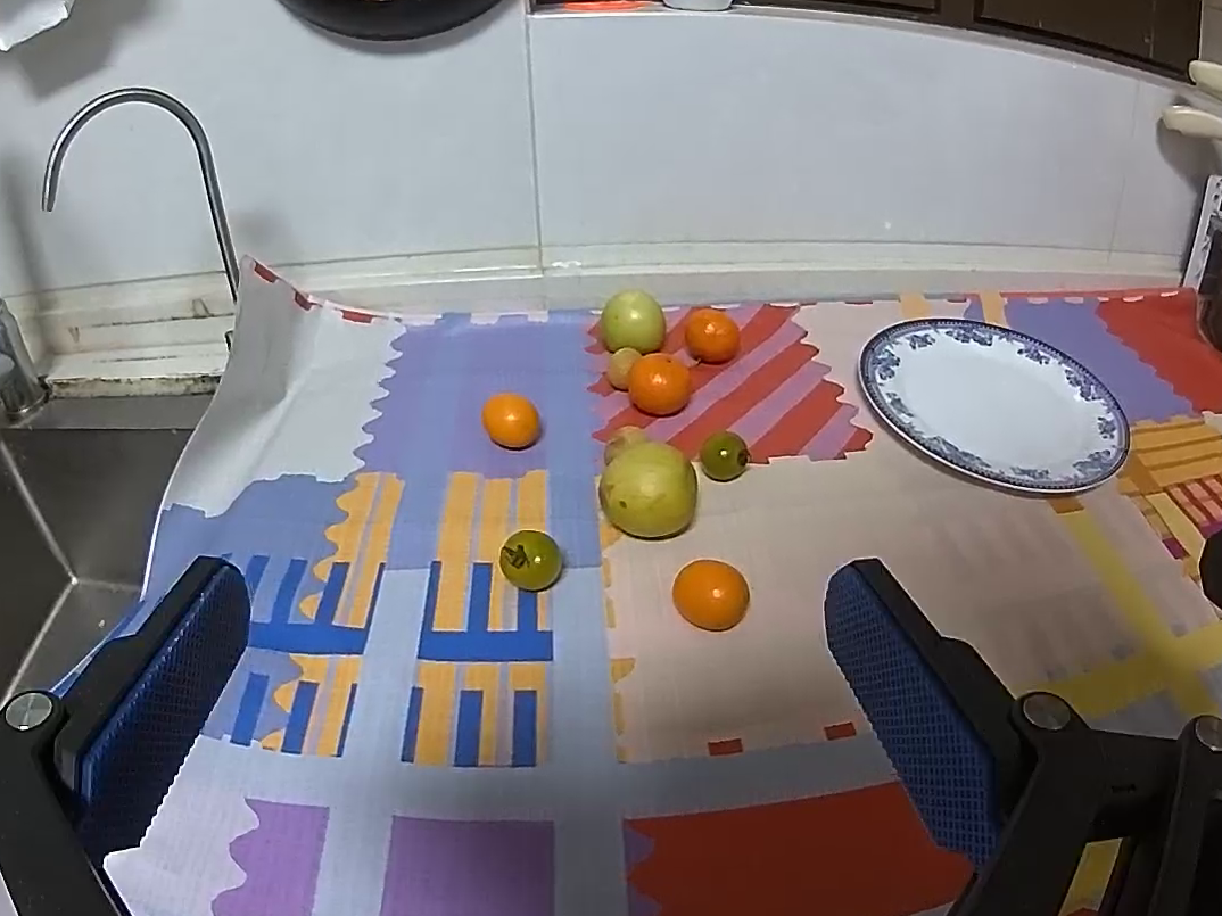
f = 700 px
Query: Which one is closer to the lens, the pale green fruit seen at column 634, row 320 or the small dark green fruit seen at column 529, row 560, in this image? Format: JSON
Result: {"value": "small dark green fruit"}
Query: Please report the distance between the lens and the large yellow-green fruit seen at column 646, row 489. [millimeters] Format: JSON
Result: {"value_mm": 333}
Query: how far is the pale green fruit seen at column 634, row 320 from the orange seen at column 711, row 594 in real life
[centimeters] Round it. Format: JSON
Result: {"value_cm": 25}
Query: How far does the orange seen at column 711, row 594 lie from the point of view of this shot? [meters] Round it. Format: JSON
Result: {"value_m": 0.29}
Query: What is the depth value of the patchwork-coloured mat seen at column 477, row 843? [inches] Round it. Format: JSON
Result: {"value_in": 8}
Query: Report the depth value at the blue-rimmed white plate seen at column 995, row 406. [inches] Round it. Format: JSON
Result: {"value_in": 17}
